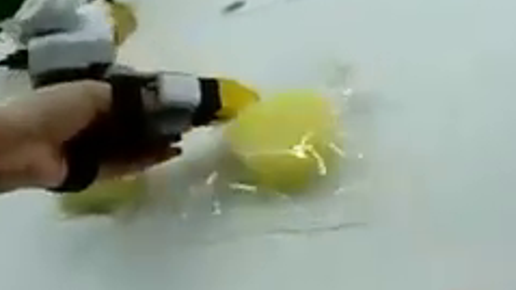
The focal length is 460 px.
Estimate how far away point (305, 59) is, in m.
0.461
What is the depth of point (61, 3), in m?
0.320
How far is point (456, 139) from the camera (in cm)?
28.0
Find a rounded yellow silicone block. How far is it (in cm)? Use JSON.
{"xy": [283, 139], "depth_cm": 31.7}
